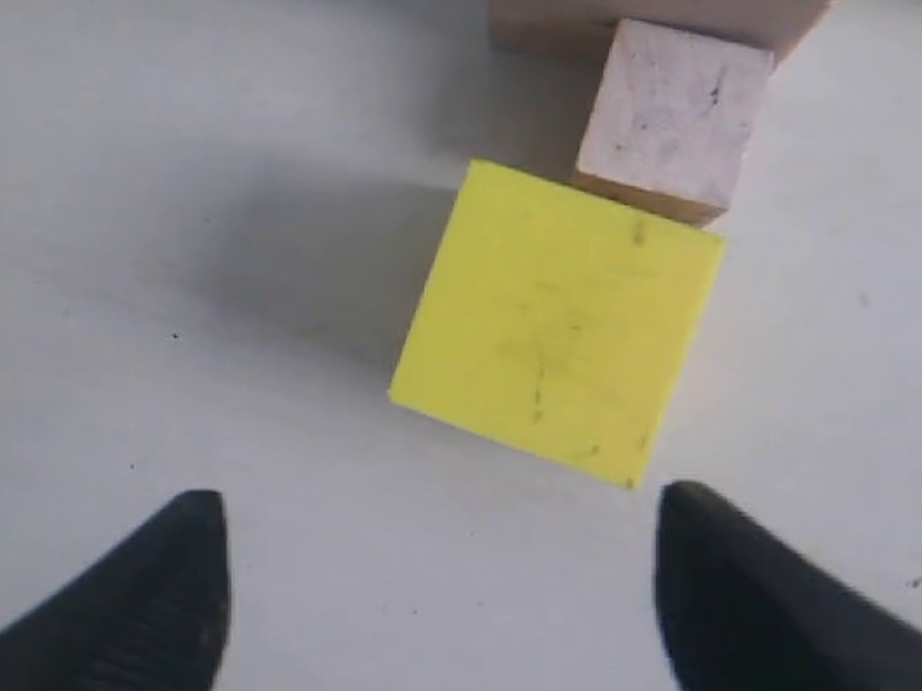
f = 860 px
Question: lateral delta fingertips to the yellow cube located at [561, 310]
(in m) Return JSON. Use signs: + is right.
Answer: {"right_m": 0.029}

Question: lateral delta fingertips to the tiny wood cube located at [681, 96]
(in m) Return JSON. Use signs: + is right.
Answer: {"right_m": 0.061}

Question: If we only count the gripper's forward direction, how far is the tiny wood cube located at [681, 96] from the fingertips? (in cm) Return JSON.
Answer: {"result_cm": 11.5}

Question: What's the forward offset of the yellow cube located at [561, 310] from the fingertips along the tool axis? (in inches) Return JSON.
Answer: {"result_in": 3.2}

